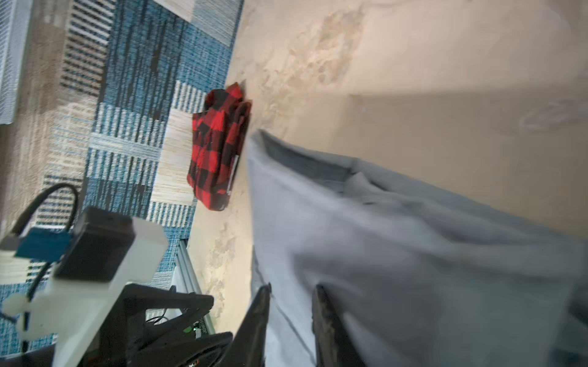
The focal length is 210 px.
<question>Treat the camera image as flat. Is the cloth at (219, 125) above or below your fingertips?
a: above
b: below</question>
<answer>a</answer>
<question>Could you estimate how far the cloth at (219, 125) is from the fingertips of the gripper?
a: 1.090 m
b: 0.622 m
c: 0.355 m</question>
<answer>c</answer>
